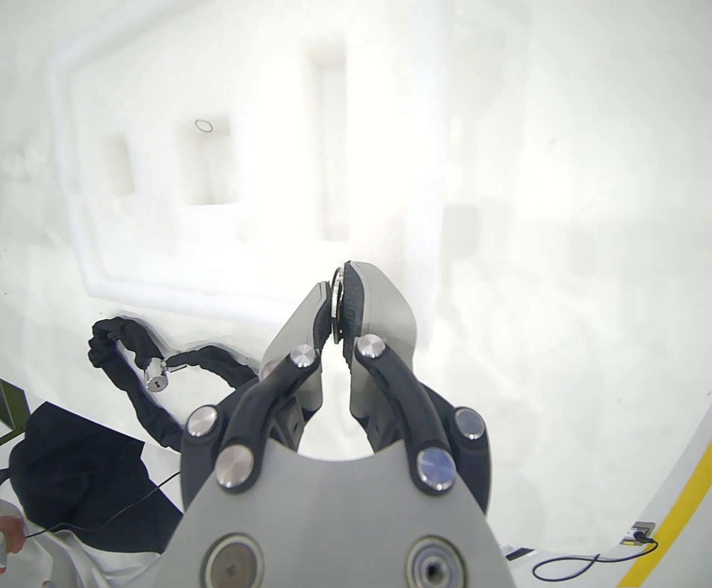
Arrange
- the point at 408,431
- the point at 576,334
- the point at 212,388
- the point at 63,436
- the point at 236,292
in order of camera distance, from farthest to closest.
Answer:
the point at 63,436 → the point at 212,388 → the point at 236,292 → the point at 576,334 → the point at 408,431

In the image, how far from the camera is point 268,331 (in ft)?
0.82

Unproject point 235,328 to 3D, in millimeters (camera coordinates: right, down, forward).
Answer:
(-109, 41, 259)

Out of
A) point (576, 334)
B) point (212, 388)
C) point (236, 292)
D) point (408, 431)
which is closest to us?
point (408, 431)

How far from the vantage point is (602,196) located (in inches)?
6.16

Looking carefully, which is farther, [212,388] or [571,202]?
[212,388]

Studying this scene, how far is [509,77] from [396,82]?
69 millimetres

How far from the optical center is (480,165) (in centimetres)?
17.1

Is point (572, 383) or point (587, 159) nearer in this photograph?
point (587, 159)

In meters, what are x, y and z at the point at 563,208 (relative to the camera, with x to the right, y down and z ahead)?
(0.142, -0.051, 0.165)

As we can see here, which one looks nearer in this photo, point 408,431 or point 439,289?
point 408,431

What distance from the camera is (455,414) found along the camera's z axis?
0.07 metres

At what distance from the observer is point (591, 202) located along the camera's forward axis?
0.16 metres

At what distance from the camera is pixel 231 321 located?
0.830 ft

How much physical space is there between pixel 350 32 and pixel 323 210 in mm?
115

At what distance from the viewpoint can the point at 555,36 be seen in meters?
0.14

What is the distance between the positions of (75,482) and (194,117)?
0.73 m

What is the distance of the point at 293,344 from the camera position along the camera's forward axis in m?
0.09

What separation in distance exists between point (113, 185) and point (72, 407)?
14.82 inches

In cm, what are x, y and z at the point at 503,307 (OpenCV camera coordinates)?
(11.6, 1.6, 19.3)

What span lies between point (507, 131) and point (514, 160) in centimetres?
1.8

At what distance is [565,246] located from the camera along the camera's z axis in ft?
0.56

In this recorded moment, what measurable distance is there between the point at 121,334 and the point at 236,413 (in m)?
0.29
